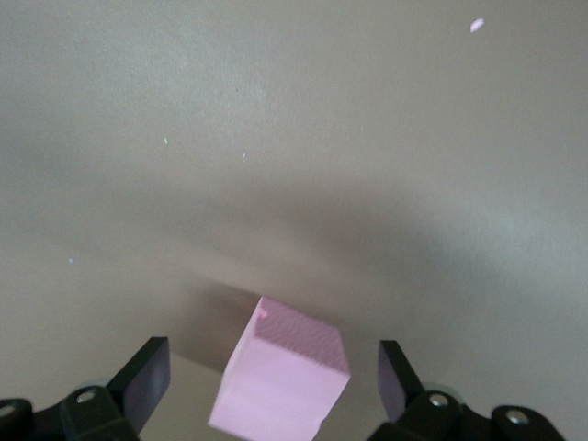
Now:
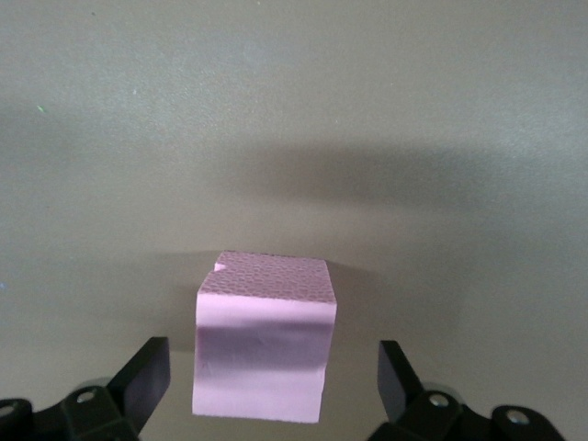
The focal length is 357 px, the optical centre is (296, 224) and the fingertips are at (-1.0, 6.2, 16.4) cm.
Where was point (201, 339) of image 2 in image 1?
[238, 371]
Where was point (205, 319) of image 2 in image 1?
[247, 358]
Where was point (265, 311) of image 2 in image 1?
[294, 366]
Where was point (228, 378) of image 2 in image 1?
[247, 406]
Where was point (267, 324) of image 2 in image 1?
[293, 376]
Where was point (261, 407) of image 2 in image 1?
[264, 433]
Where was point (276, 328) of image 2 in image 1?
[298, 380]
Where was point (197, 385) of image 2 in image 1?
[220, 405]
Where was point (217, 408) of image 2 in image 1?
[230, 425]
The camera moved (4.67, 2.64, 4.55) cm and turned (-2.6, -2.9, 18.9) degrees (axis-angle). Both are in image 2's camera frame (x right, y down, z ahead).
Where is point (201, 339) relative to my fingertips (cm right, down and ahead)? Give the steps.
In image 1: (238, 371)
Lens distortion: small
Without the rotation = (238, 371) rotated by (2.6, 2.9, -18.9) degrees = (304, 360)
Disparity in x = 304 - 201 = 103 px
Pixels from centre = 304 - 296 = 8 px
Depth = (focal length × move right - pixels from centre × move ahead) / disparity = (357 × 4.67 - 8 × 4.55) / 103 = (1667.19 - 36.4) / 103 = 1630.79 / 103 = 15.8 cm
Right of the camera = (x - centre x) × depth / focal length = (201 - 296) × 15.8 / 357 = -4.2 cm
Down from the camera = (y - centre y) × depth / focal length = (339 - 224) × 15.8 / 357 = 5.1 cm
From the fingertips = (right, down, depth) - fingertips = (-4.2, 5.1, 15.8) - (-1.0, 6.2, 16.4) = (-3.2, -1.1, -0.6) cm
Would closing now pinch that exact spot? maybe
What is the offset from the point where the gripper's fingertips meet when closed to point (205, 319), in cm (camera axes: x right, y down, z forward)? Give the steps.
In image 1: (247, 358)
Lens distortion: small
Without the rotation = (247, 358) rotated by (2.6, 2.9, -18.9) degrees = (308, 345)
Disparity in x = 308 - 205 = 103 px
Pixels from centre = 308 - 296 = 12 px
Depth = (focal length × move right - pixels from centre × move ahead) / disparity = (357 × 4.67 - 12 × 4.55) / 103 = (1667.19 - 54.6) / 103 = 1612.59 / 103 = 15.7 cm
Right of the camera = (x - centre x) × depth / focal length = (205 - 296) × 15.7 / 357 = -4.0 cm
Down from the camera = (y - centre y) × depth / focal length = (319 - 224) × 15.7 / 357 = 4.2 cm
From the fingertips = (right, down, depth) - fingertips = (-4.0, 4.2, 15.7) - (-1.0, 6.2, 16.4) = (-3.0, -2.0, -0.7) cm
Would closing now pinch that exact spot? no
